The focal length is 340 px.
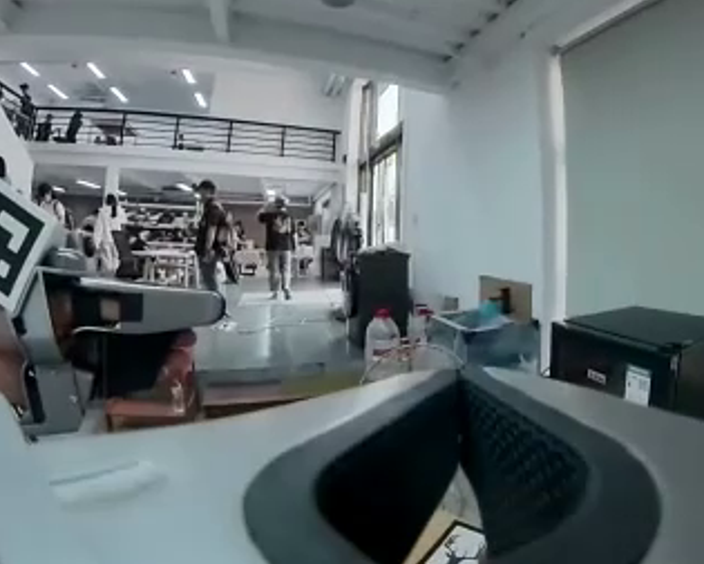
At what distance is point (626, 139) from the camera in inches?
48.82

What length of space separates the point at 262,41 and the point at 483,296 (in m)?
2.512

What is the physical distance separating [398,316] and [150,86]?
292.31 inches

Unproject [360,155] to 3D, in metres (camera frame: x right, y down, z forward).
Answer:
(0.101, -2.506, 6.563)

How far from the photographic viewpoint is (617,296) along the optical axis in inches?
56.80

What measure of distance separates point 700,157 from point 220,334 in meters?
3.941

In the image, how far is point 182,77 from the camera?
6627 millimetres

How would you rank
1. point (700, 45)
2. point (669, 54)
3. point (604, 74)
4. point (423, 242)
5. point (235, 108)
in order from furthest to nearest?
point (235, 108)
point (423, 242)
point (604, 74)
point (669, 54)
point (700, 45)

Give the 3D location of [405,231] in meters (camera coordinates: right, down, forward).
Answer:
(0.608, -0.575, 3.894)

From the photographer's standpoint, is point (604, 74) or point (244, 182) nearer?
point (604, 74)

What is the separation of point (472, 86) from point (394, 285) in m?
1.888

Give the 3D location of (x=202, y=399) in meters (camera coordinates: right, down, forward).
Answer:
(-1.024, 0.802, 2.362)

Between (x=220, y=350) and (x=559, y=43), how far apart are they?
139.40 inches

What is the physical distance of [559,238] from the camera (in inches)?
69.17

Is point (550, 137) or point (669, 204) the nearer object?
point (669, 204)

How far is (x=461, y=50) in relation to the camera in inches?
89.09

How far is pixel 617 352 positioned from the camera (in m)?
0.624

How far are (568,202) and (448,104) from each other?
5.417 feet

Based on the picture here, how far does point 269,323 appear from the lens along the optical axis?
4.004 m

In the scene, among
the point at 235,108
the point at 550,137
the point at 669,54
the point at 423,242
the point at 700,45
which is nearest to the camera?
the point at 700,45

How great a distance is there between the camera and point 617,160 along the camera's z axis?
51.90 inches

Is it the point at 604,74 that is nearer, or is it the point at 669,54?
the point at 669,54

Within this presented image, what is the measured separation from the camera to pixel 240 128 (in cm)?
721.0
